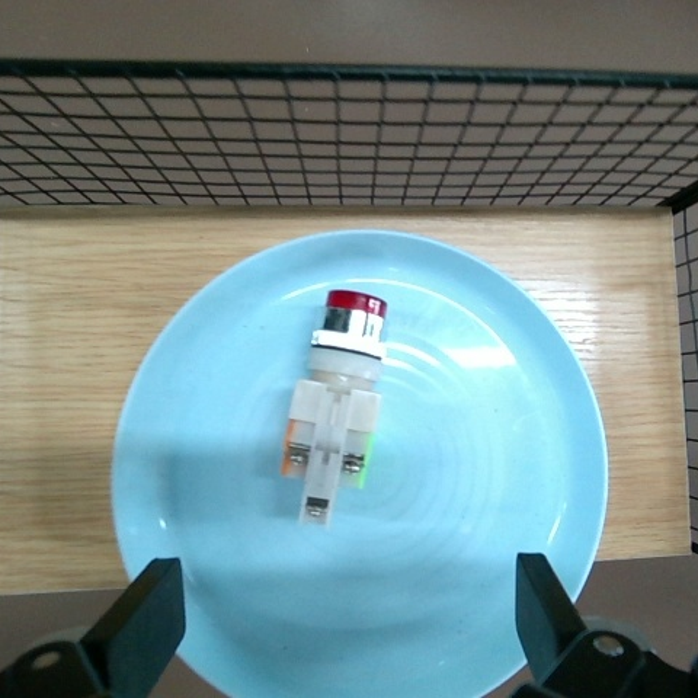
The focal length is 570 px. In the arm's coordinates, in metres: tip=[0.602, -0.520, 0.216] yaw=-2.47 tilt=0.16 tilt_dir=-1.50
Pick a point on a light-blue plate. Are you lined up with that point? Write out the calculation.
Light-blue plate: at (386, 604)
Going straight down, the gripper lands at: (349, 516)
Error right in the image ≈ 0.014 m
Error up in the image ≈ -0.035 m
Image right, in the arm's axes = (cos(yaw), sin(yaw)) = (cos(-2.47), sin(-2.47)) = (-0.783, -0.622)
Image up, in the arm's axes = (-sin(yaw), cos(yaw)) = (0.622, -0.783)
Move = error right × image right + error up × image up = 0.014 × (-0.783, -0.622) + (-0.035) × (0.622, -0.783) = (-0.033, 0.019) m
Goal = tip + move = (0.602, -0.520) + (-0.033, 0.019) = (0.569, -0.501) m
Distance to move = √((-0.033)² + 0.019²) = 0.038 m
Lined up (within 0.02 m)? 0.038 ≥ 0.02, so no
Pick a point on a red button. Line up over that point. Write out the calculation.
Red button: at (343, 298)
Going straight down, the gripper lands at: (349, 516)
Error right in the image ≈ -0.001 m
Error up in the image ≈ 0.085 m
Image right, in the arm's axes = (cos(yaw), sin(yaw)) = (cos(-2.47), sin(-2.47)) = (-0.783, -0.622)
Image up, in the arm's axes = (-sin(yaw), cos(yaw)) = (0.622, -0.783)
Move = error right × image right + error up × image up = -0.001 × (-0.783, -0.622) + 0.085 × (0.622, -0.783) = (0.054, -0.066) m
Goal = tip + move = (0.602, -0.520) + (0.054, -0.066) = (0.656, -0.586) m
Distance to move = √(0.054² + (-0.066)²) = 0.085 m
Already lined up (within 0.02 m)? 0.085 ≥ 0.02, so no
